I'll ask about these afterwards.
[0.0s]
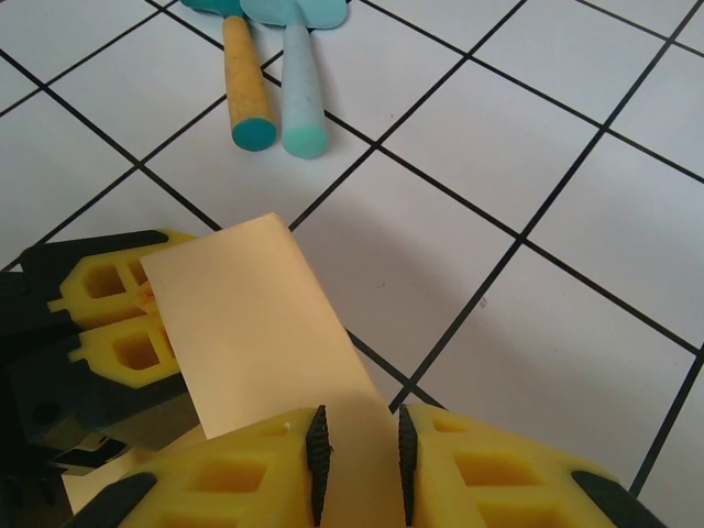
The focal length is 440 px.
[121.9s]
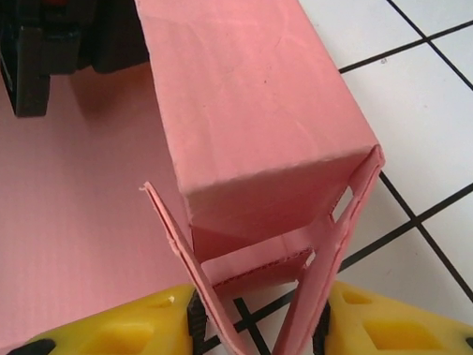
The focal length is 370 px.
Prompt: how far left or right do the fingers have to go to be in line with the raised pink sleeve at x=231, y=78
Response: Left 0.006 m

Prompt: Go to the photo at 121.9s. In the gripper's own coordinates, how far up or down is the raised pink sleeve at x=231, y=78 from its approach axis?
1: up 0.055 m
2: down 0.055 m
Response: 1

